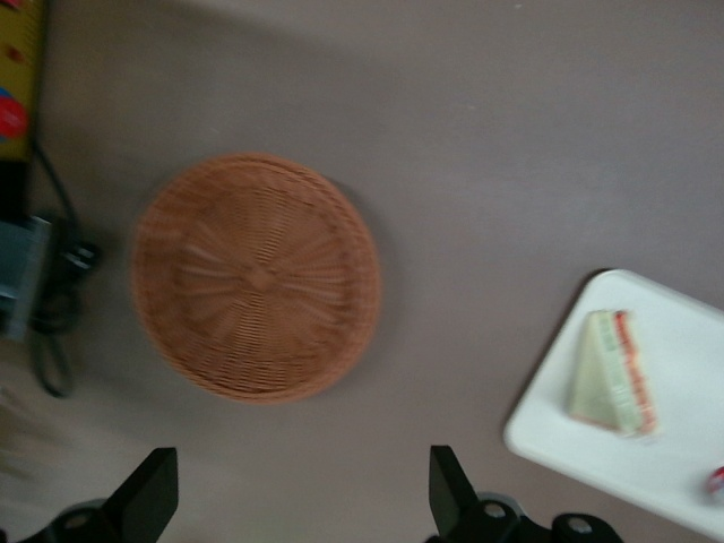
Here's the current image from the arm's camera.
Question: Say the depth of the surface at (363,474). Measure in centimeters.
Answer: 59.9 centimeters

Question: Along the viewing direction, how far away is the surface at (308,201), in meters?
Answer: 0.511 meters

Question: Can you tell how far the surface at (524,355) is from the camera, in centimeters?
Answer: 54.7 centimeters

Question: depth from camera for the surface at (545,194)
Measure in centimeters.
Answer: 50.6 centimeters

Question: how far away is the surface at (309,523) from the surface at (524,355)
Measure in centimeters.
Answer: 38.2 centimeters

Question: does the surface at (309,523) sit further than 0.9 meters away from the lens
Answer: no

